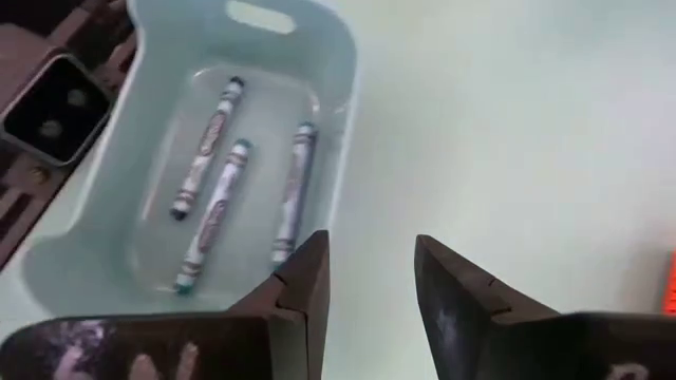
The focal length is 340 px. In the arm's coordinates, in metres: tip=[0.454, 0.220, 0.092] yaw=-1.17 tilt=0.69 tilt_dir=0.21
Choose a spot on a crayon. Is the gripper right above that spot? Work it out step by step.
Crayon: at (191, 186)
Where the gripper would land: (331, 275)
Error right in the picture ≈ -0.081 m
Error up in the picture ≈ 0.045 m
Picture right, in the arm's axes = (cos(yaw), sin(yaw)) = (cos(-1.17), sin(-1.17)) = (0.390, -0.921)
Picture up, in the arm's axes = (-sin(yaw), cos(yaw)) = (0.921, 0.390)
Move = error right × picture right + error up × picture up = -0.081 × (0.390, -0.921) + 0.045 × (0.921, 0.390) = (0.010, 0.092) m
Target = tip + move = (0.454, 0.220) + (0.010, 0.092) = (0.464, 0.312) m
Distance to move = √(0.010² + 0.092²) = 0.093 m
Lined up (within 0.02 m)? 0.093 ≥ 0.02, so no
